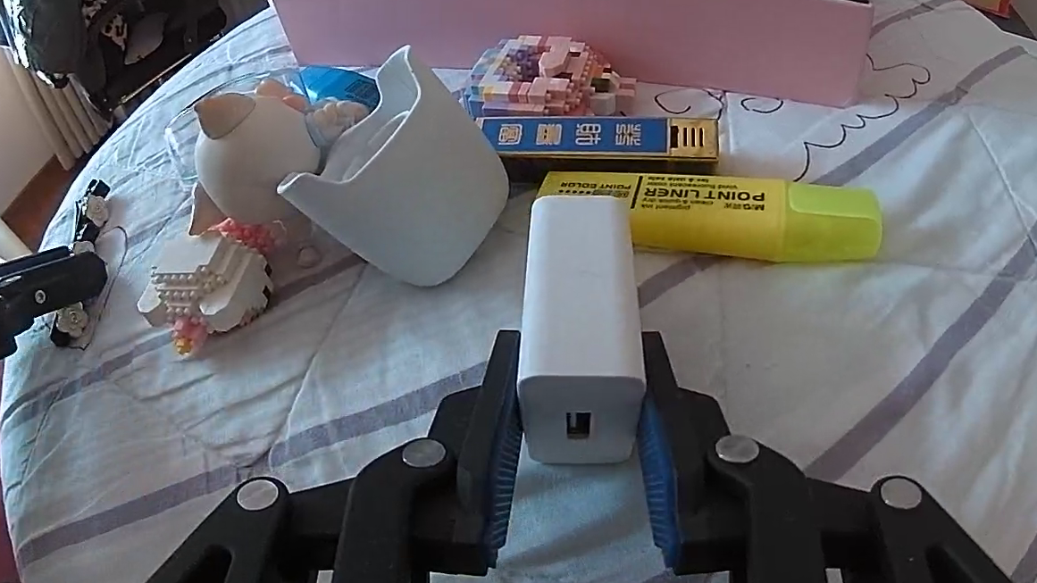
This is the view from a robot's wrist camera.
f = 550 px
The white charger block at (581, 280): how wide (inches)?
Best guess: 0.9 in.

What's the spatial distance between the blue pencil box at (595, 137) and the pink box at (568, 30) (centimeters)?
6.7 cm or so.

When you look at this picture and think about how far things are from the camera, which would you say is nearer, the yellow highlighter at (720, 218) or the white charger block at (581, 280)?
the white charger block

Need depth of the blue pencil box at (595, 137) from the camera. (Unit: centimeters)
Estimated at 17.2 cm.

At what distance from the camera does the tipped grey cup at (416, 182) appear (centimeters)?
Maybe 13.9 cm.

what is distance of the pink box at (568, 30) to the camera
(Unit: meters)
It's 0.216 m away.

